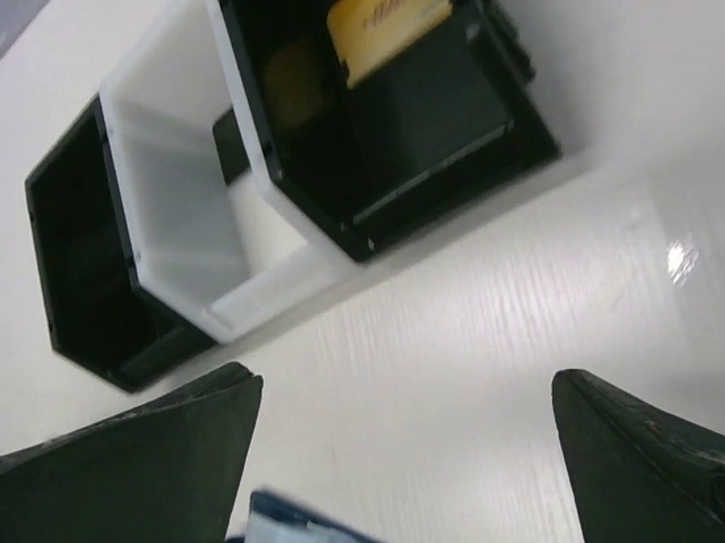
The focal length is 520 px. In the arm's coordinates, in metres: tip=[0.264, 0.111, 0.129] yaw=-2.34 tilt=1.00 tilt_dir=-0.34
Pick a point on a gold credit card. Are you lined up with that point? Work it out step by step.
Gold credit card: pixel (371, 32)
Spot straight below the gripper: (552, 356)
Gap right in the picture ≈ -0.103 m
Gap up in the picture ≈ 0.188 m
Picture right, in the arm's axes = (cos(yaw), sin(yaw)) = (cos(-2.34), sin(-2.34)) = (-0.696, -0.718)
Picture up, in the arm's axes = (-sin(yaw), cos(yaw)) = (0.718, -0.696)
Move = gap right * picture right + gap up * picture up = -0.103 * (-0.696, -0.718) + 0.188 * (0.718, -0.696) = (0.207, -0.057) m
Target = tip + move = (0.264, 0.111) + (0.207, -0.057) = (0.471, 0.054) m
Length of the move = sqrt(0.207^2 + (-0.057)^2) = 0.215 m
Lined up (within 0.02 m)? 0.215 >= 0.02, so no
